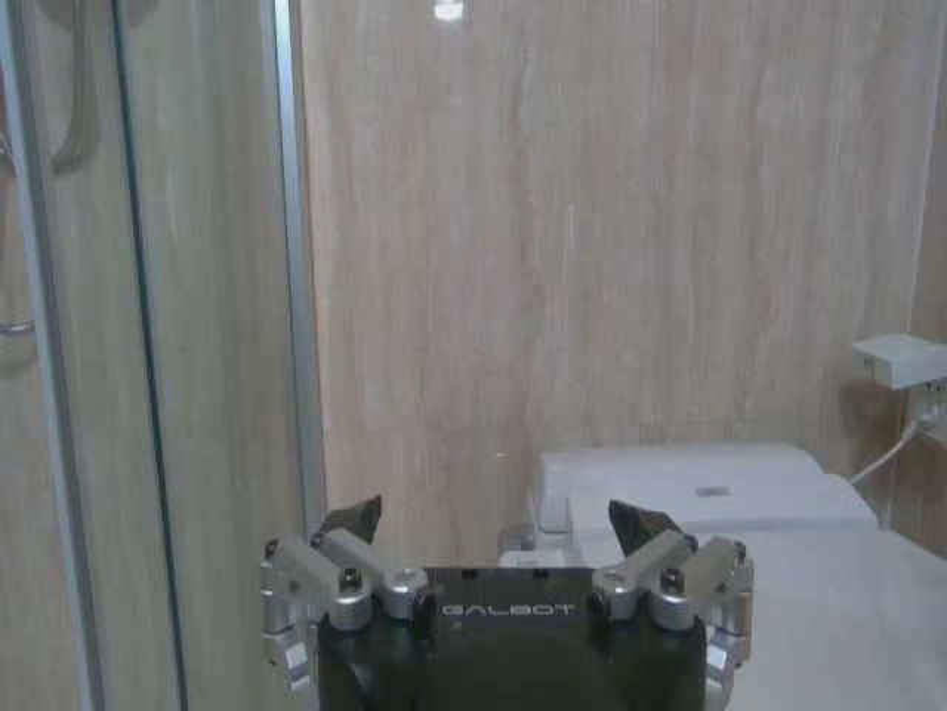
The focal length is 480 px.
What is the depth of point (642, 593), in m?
0.13
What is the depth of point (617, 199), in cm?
81.8
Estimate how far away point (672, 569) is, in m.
0.14
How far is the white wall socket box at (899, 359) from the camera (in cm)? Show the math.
Actual size ≈ 8.6 cm
Edge pixels: (899, 334), (899, 388)
Size in the image = 388 - 334 = 54 px
Distance from the camera = focal length × actual size / size in the image = 480 × 8.6 / 54 = 76.4 cm
